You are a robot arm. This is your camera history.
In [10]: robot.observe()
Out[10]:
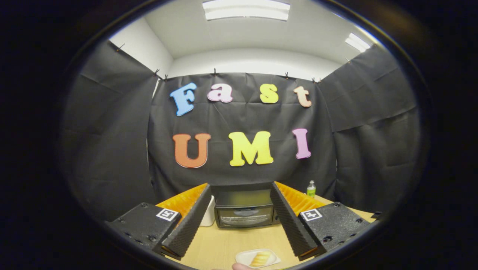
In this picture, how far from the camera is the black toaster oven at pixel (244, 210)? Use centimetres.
43.5
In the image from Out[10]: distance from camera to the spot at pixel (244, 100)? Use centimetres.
105.4
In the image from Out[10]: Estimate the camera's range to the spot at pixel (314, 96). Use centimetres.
110.0
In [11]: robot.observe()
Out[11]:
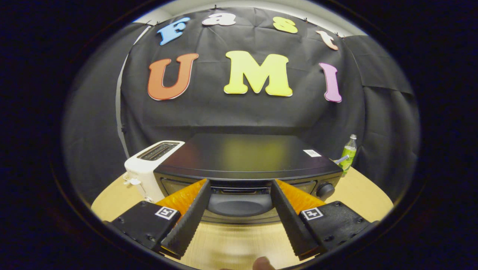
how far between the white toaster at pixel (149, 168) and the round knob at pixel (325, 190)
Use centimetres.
32.6
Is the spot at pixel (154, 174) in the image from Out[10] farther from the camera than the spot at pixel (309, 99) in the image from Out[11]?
Yes.
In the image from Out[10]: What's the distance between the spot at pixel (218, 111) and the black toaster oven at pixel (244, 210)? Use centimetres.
85.0
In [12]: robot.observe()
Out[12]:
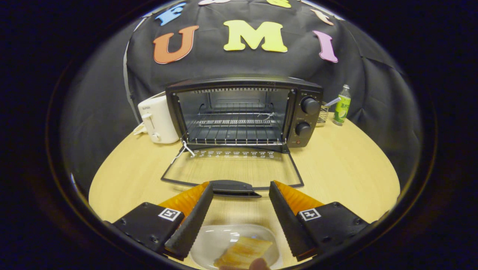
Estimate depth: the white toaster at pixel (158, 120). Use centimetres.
27.0
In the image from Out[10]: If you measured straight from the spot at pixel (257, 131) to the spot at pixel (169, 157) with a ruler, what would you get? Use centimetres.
76.9
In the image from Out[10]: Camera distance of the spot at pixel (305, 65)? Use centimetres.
143.1
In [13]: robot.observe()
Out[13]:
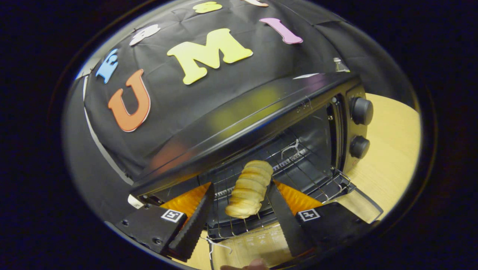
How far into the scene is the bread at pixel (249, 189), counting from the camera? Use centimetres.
13.0
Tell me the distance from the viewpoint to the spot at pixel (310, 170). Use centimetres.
18.0
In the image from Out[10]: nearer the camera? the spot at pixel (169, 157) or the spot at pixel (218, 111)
spot at pixel (169, 157)
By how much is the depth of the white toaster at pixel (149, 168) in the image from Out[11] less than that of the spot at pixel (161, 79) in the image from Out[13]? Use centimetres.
22.2
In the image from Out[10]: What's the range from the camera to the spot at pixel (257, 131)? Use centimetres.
99.8
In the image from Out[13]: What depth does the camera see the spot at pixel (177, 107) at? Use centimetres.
45.3
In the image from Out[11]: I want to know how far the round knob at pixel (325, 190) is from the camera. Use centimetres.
13.8
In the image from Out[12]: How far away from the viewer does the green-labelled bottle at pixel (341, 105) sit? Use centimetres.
35.3
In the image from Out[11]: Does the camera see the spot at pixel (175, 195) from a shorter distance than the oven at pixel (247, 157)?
Yes.
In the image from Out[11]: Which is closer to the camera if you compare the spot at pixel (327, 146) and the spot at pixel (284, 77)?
spot at pixel (284, 77)
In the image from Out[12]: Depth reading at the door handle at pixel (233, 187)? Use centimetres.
16.7
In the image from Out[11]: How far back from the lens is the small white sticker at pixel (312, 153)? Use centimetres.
21.7
